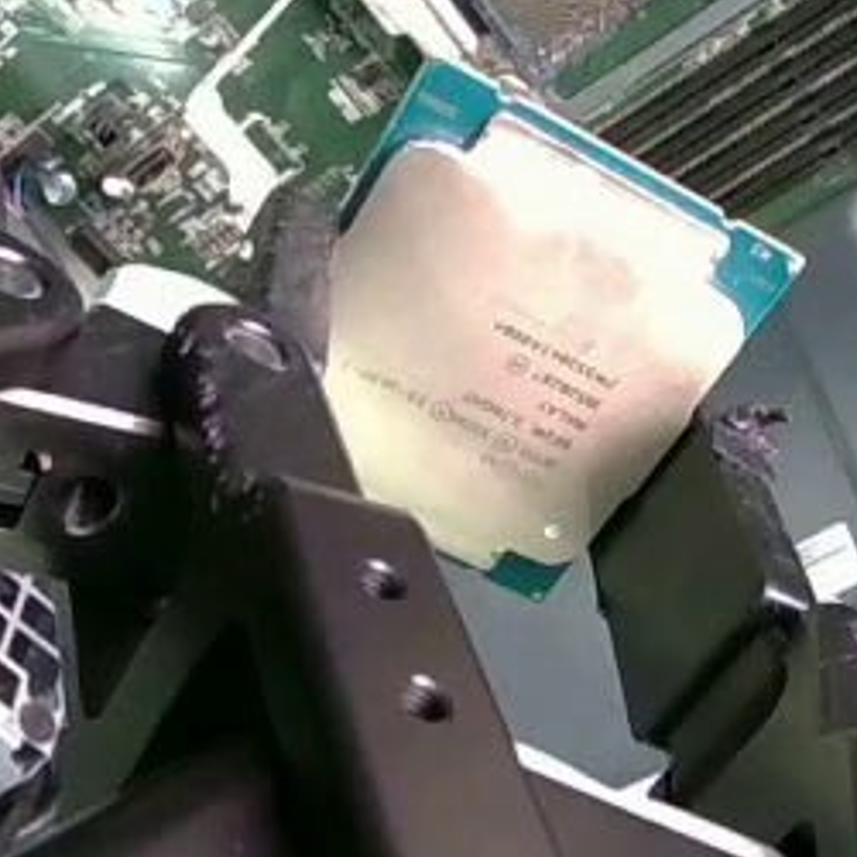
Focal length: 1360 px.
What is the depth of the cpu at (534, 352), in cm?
14.5
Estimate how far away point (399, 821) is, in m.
0.070
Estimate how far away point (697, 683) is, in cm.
13.0
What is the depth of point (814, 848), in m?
0.095
